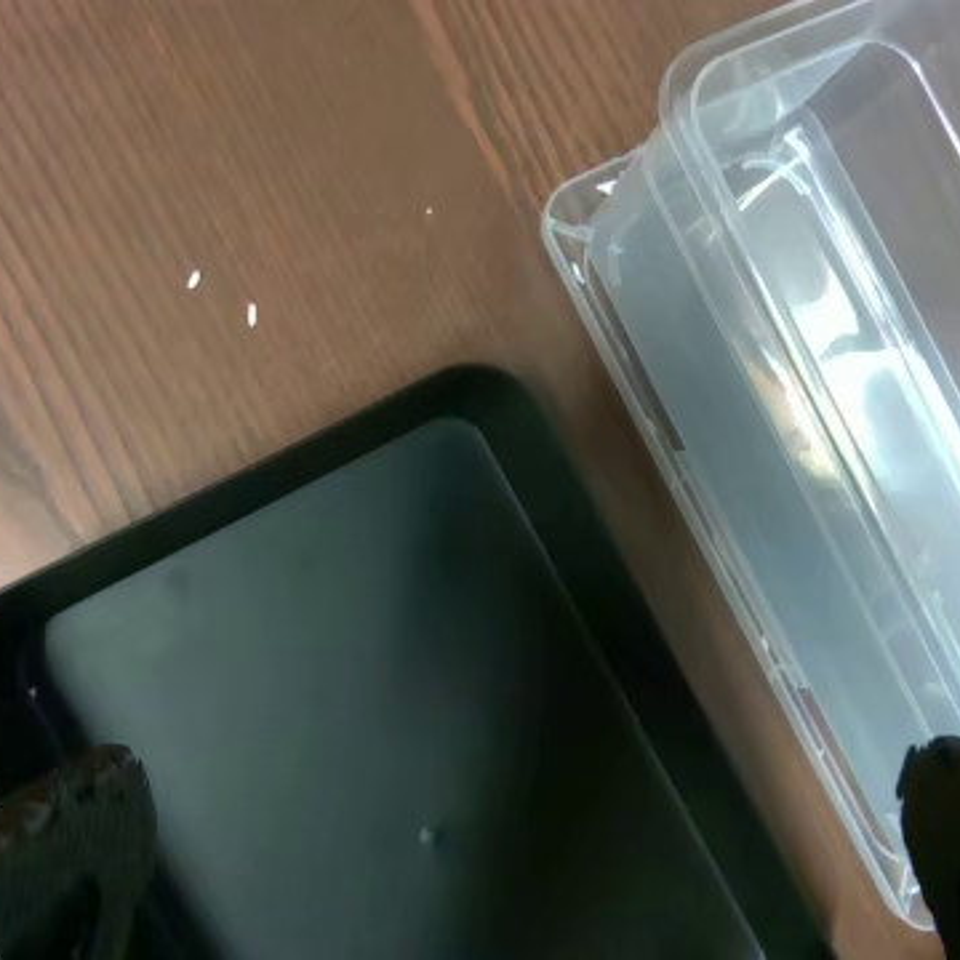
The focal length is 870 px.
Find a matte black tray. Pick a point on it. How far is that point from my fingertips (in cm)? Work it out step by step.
Where the fingertips would meet: at (512, 788), depth ≈ 9.5 cm
Matte black tray: at (358, 641), depth ≈ 29.2 cm
Ahead = object depth - fingertip depth = 29.2 - 9.5 = 19.7 cm
Right of the fingertips ≈ -5.4 cm
Down from the fingertips ≈ 2.0 cm
Straight-line distance = sqrt(ahead^2 + right^2 + down^2) = sqrt(19.7^2 + (-5.4)^2 + 2.0^2) = 20.5 cm
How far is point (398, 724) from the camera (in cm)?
29.3
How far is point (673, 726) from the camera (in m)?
0.32
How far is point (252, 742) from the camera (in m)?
0.28
